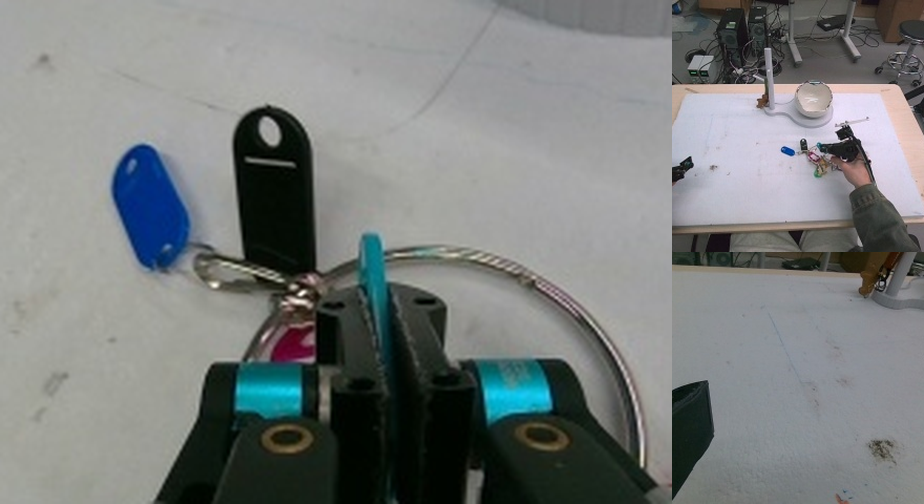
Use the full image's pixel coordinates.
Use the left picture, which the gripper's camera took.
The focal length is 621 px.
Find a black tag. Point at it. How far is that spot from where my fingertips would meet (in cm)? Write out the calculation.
Where the fingertips would meet: at (359, 351), depth ≈ 11.2 cm
Black tag: at (274, 180), depth ≈ 14.5 cm
Forward = object depth − fingertip depth = 14.5 − 11.2 = 3.3 cm
Right of the fingertips ≈ -1.7 cm
Down from the fingertips ≈ -3.8 cm
Total distance = √(forward² + right² + down²) = √(3.3² + (-1.7)² + (-3.8)²) = 5.3 cm
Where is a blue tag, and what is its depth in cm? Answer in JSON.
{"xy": [149, 206], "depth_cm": 18.4}
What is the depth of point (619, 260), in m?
0.14
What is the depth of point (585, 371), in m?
0.13
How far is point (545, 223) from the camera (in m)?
0.15
